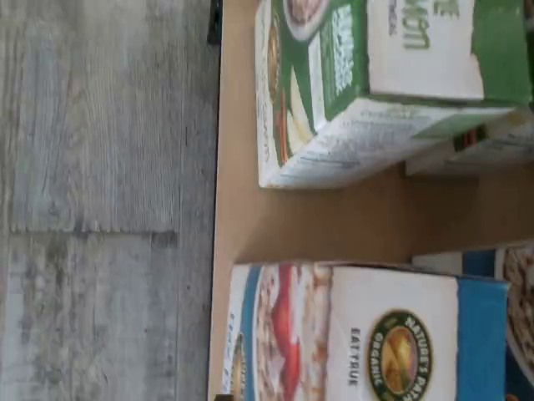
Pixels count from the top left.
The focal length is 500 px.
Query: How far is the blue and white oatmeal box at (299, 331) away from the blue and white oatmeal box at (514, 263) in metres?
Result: 0.137 m
